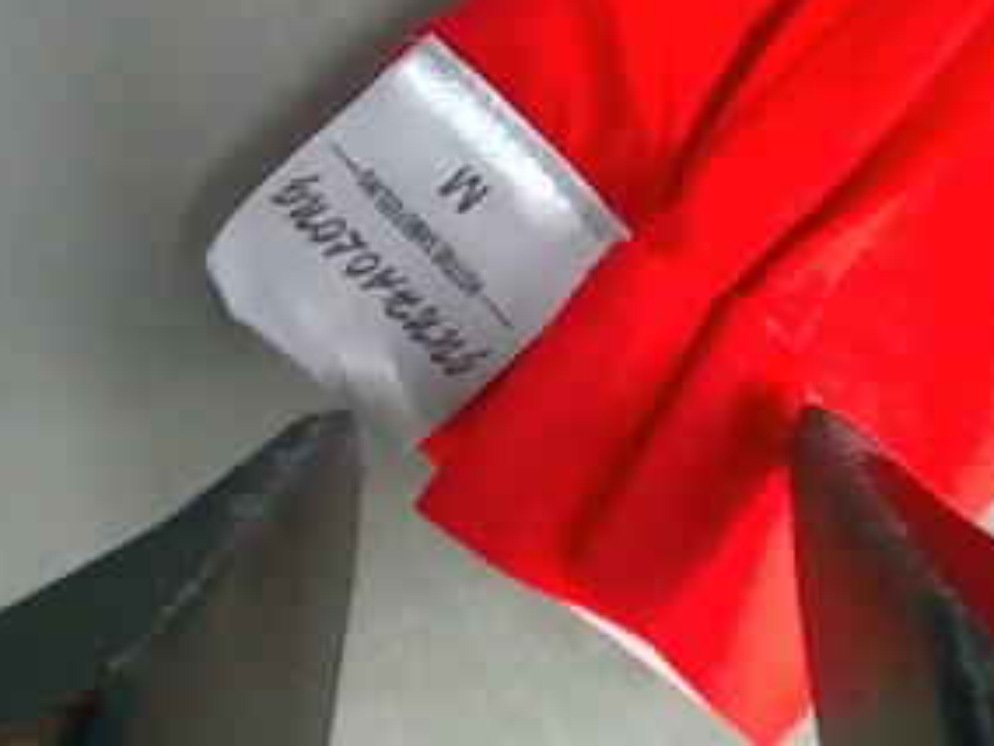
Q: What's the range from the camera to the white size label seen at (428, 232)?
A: Around 14.7 centimeters
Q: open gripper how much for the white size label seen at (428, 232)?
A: Around 3.7 centimeters
